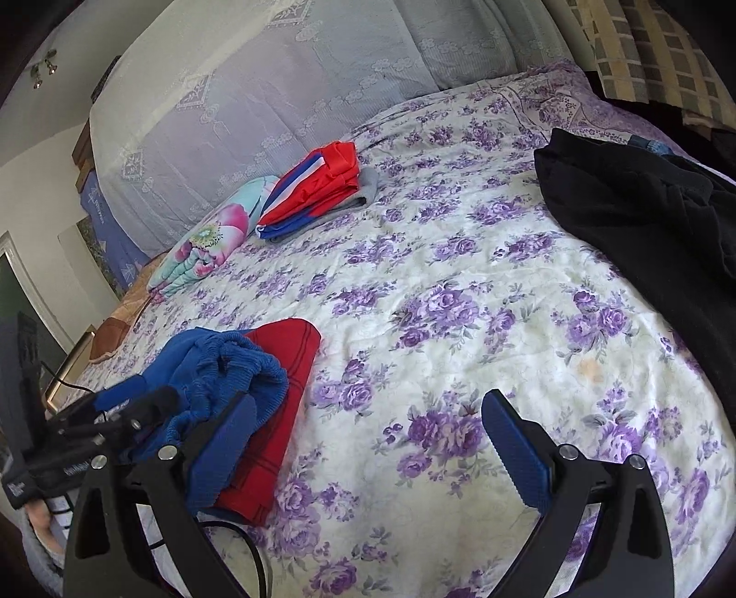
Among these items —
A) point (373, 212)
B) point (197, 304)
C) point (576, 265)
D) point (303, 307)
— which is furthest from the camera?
point (197, 304)

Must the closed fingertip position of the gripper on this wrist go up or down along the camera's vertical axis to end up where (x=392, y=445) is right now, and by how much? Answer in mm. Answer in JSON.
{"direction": "down", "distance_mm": 31}

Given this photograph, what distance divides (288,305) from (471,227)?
217 millimetres

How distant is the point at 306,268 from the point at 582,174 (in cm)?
35.6

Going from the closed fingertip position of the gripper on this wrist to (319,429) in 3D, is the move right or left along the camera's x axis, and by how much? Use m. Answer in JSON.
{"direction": "left", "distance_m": 0.031}

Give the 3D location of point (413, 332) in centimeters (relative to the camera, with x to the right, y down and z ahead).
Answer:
(3.0, 1.3, 19.5)

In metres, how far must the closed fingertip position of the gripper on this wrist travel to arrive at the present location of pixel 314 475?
0.061

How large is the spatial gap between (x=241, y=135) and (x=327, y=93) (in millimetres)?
335

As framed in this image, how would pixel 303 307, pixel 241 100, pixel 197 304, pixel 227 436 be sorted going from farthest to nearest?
pixel 241 100 > pixel 197 304 > pixel 303 307 > pixel 227 436

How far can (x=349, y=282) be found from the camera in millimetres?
290

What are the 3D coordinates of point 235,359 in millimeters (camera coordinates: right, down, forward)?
(-85, 29, 164)

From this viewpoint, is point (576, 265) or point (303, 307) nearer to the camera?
point (576, 265)

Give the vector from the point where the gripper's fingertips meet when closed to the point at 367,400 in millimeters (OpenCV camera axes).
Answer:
(-3, 16, 38)

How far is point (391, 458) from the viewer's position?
130mm

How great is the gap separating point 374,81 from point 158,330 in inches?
32.61

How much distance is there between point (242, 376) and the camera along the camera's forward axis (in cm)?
15.8

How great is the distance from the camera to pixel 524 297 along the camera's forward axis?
0.552 feet

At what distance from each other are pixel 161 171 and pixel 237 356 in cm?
117.0

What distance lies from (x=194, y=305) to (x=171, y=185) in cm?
78.0

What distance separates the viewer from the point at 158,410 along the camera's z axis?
0.129 meters

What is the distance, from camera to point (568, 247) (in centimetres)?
17.7

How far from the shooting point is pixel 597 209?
0.579 ft

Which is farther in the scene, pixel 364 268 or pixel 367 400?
pixel 364 268

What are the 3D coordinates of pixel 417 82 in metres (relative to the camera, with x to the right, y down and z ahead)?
(0.126, -0.618, 0.561)

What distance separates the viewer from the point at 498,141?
46.8cm

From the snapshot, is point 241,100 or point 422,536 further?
point 241,100

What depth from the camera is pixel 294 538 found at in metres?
0.108
